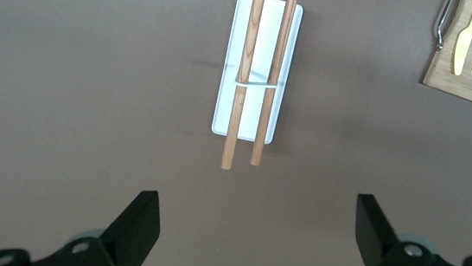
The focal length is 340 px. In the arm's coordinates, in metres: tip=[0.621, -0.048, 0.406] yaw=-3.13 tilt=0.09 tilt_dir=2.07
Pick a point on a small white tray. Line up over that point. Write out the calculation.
Small white tray: pixel (260, 70)
Where the gripper would land: (262, 86)
Gap right in the picture ≈ -0.003 m
Gap up in the picture ≈ 0.022 m
Picture right, in the arm's axes = (cos(yaw), sin(yaw)) = (cos(-3.13), sin(-3.13)) = (-1.000, -0.012)
Picture up, in the arm's axes = (-sin(yaw), cos(yaw)) = (0.012, -1.000)
Move = gap right × picture right + gap up × picture up = -0.003 × (-1.000, -0.012) + 0.022 × (0.012, -1.000) = (0.003, -0.022) m
Goal = tip + move = (0.621, -0.048) + (0.003, -0.022) = (0.624, -0.070) m
Distance to move = √(0.003² + (-0.022)²) = 0.022 m
Lined up already (within 0.02 m)? 0.022 ≥ 0.02, so no
